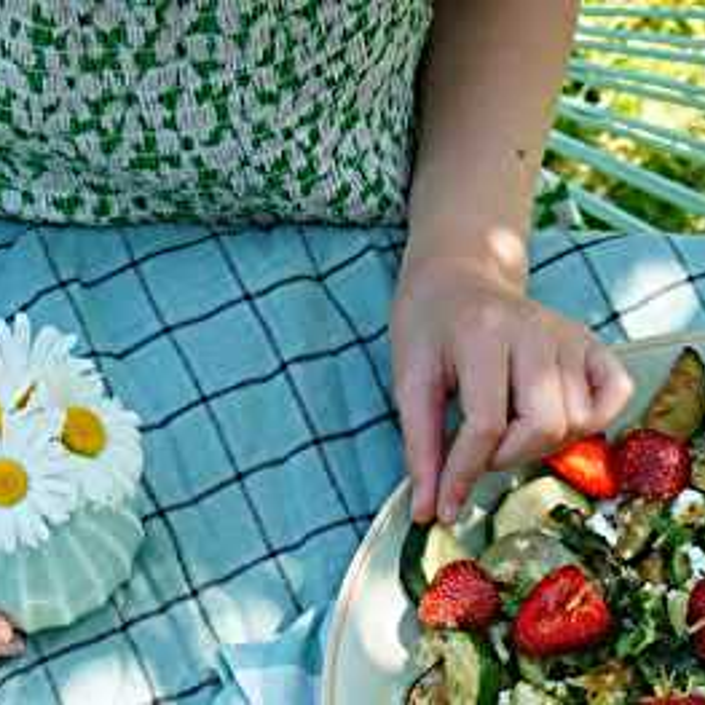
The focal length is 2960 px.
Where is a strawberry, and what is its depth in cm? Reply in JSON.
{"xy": [561, 615], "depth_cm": 109.3}
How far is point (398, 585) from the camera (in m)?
1.111
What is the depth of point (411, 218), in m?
1.205
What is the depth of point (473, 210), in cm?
119.3
